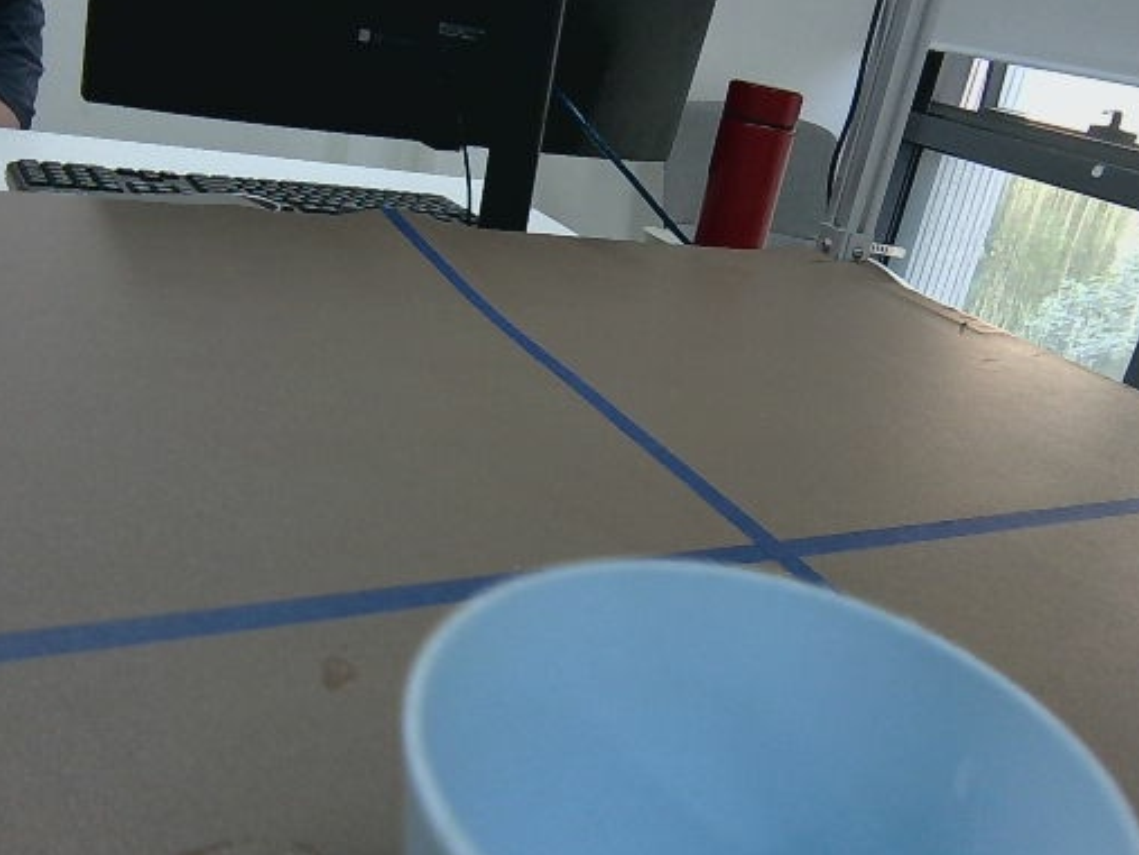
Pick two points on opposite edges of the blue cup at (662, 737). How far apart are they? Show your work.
True size ≈ 8.4 cm
Endpoints: (404, 737), (1075, 737)
Size in the image = 1075 - 404 = 671 px
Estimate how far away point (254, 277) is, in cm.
50.1
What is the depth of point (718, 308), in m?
0.624
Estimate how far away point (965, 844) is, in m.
0.133
